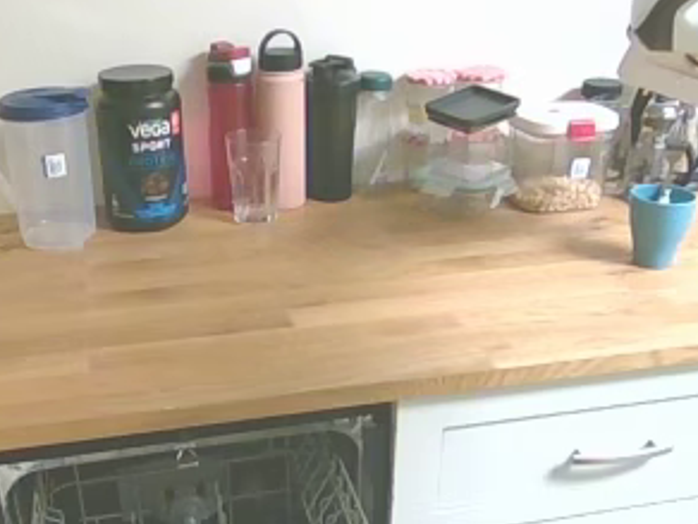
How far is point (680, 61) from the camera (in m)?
1.18
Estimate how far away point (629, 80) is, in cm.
123.0
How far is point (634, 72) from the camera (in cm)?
122.0
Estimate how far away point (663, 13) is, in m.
0.99
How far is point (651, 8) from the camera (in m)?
1.00
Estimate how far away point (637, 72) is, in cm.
121.8
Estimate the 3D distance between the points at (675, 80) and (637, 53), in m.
0.06
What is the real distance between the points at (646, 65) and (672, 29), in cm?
20.4
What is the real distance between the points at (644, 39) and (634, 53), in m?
0.18
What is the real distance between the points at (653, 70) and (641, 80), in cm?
2.1
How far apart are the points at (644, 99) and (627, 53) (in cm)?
7.2
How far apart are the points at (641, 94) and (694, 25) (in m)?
0.24
